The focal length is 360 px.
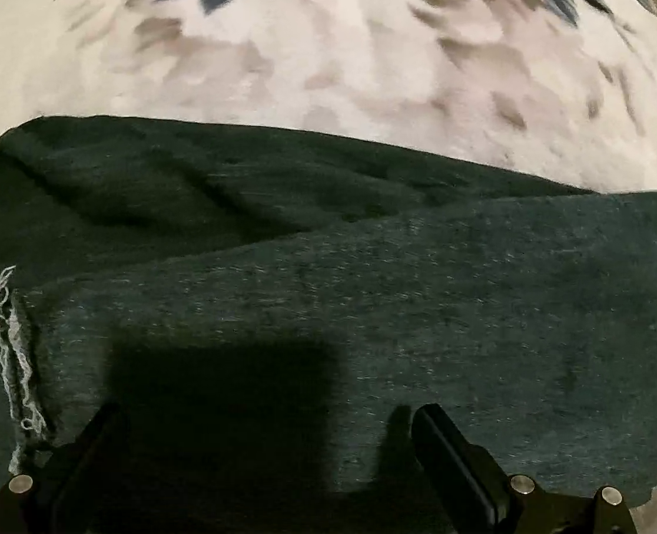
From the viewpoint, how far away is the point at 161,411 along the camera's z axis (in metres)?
0.115

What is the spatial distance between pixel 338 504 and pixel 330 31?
220mm

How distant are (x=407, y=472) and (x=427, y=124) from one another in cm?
15.2

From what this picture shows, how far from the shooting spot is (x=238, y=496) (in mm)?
113

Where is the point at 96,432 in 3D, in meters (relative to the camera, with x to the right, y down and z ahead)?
(-0.063, 0.045, 0.076)

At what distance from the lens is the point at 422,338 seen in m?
0.125

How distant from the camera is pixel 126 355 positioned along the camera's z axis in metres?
0.116

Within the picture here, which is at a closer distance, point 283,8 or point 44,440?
point 44,440

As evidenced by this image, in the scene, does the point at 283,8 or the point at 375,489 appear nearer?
the point at 375,489

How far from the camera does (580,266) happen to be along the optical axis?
12.9cm

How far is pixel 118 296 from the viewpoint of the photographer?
11.9 centimetres

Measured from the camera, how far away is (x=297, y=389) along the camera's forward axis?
0.396ft

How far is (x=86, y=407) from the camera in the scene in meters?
0.112

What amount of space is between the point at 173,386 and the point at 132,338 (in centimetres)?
2.4

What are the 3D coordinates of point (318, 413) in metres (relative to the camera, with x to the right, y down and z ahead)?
(-0.003, 0.051, 0.120)

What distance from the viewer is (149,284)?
0.397 ft

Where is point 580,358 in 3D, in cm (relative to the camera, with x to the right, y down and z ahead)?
(11.1, 3.5, 12.5)

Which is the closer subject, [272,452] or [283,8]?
[272,452]

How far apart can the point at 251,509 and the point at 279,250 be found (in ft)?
0.324

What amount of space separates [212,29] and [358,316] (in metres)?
0.172

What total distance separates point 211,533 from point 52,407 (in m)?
0.086
